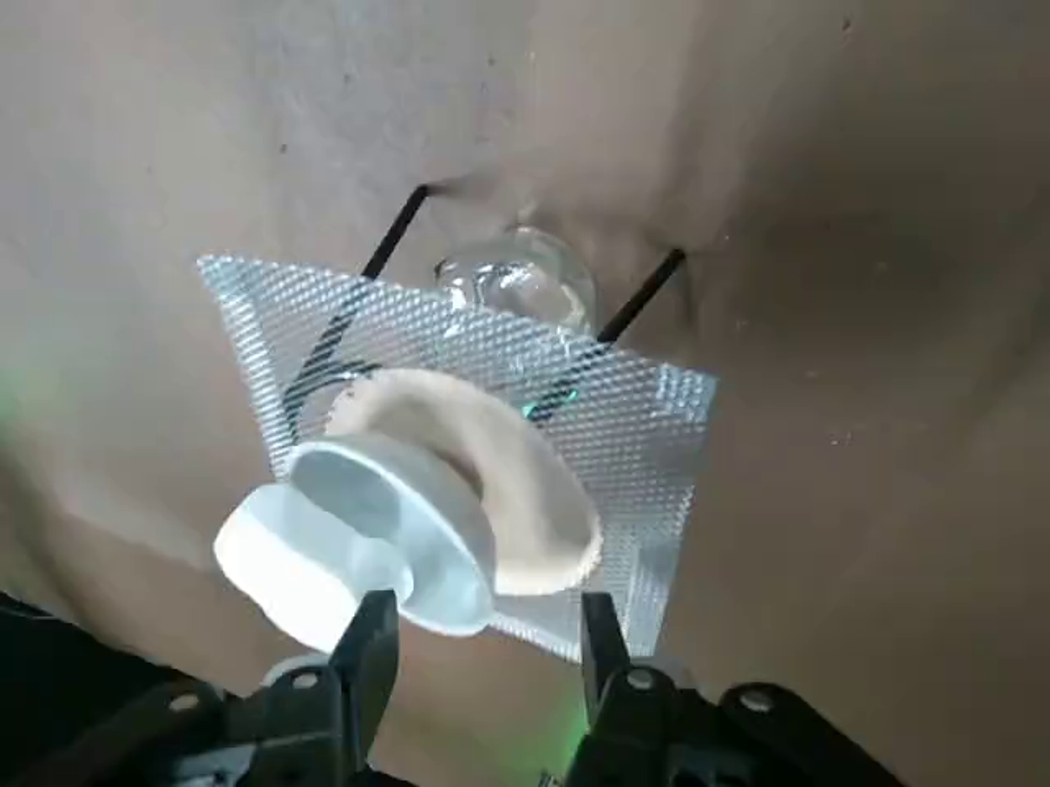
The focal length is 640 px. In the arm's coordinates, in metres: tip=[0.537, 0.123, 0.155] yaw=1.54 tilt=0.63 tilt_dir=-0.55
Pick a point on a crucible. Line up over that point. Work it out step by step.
Crucible: at (355, 533)
Where the gripper would land: (500, 600)
Error right in the picture ≈ -0.030 m
Error up in the picture ≈ 0.027 m
Picture right, in the arm's axes = (cos(yaw), sin(yaw)) = (cos(1.54), sin(1.54)) = (0.031, 1.000)
Picture up, in the arm's axes = (-sin(yaw), cos(yaw)) = (-1.000, 0.031)
Move = error right × picture right + error up × picture up = -0.030 × (0.031, 1.000) + 0.027 × (-1.000, 0.031) = (-0.028, -0.029) m
Target = tip + move = (0.537, 0.123) + (-0.028, -0.029) = (0.509, 0.094) m
Distance to move = √((-0.028)² + (-0.029)²) = 0.040 m
Lined up to begin with (within 0.02 m)? 0.040 ≥ 0.02, so no
